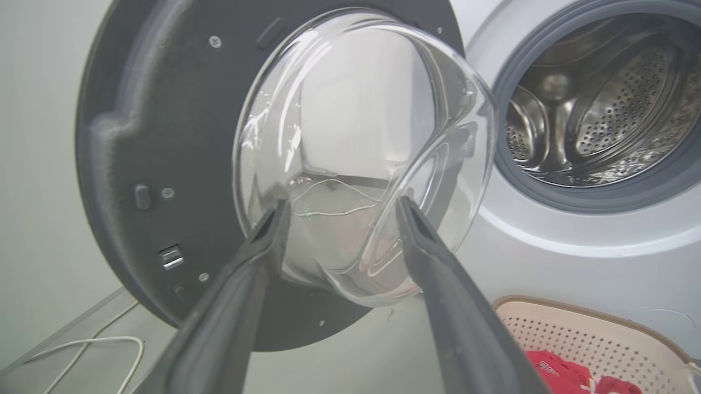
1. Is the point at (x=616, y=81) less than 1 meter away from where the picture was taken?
Yes.
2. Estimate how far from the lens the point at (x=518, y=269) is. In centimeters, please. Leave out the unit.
56.0
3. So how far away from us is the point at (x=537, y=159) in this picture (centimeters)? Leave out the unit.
81.1
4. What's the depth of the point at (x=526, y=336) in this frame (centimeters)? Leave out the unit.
54.9
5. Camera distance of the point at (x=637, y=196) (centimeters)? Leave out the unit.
43.0
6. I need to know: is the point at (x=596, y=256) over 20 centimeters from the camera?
Yes.
